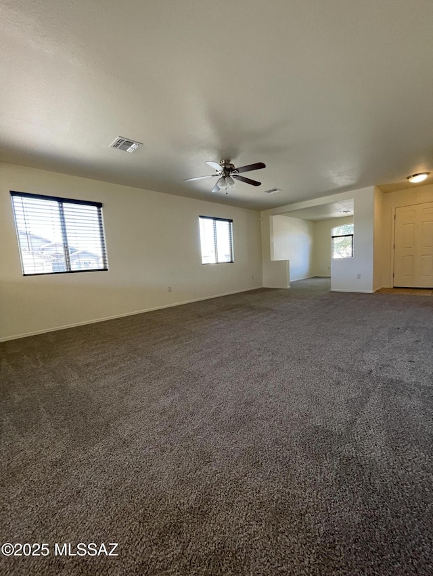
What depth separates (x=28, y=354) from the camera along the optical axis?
9.43 feet

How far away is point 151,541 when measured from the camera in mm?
848

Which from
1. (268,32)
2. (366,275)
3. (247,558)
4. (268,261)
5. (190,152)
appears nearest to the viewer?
(247,558)

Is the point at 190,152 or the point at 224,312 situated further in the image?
the point at 224,312

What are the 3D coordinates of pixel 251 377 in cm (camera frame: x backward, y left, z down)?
(-202, -31, 78)

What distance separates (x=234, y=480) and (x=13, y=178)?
4661 millimetres

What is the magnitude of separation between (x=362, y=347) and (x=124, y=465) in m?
2.48

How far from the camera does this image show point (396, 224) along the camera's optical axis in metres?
6.12

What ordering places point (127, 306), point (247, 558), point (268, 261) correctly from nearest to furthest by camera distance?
point (247, 558) → point (127, 306) → point (268, 261)

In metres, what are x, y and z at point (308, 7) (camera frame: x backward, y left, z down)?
(-1.48, -0.59, -1.81)

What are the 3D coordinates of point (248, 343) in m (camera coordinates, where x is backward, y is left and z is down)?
(-2.83, -0.39, 0.68)

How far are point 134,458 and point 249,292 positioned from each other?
6074 millimetres

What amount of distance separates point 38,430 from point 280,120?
11.8 ft

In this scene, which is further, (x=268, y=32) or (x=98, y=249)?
(x=98, y=249)

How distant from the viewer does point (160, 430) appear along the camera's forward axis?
56.7 inches

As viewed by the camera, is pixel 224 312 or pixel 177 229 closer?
pixel 224 312

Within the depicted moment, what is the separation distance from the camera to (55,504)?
1005 millimetres

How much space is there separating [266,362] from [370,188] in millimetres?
5475

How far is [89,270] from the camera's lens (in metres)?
4.25

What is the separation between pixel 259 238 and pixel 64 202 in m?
5.61

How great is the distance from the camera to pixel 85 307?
4.21 m

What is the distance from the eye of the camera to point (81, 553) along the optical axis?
833mm

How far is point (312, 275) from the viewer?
1041 centimetres
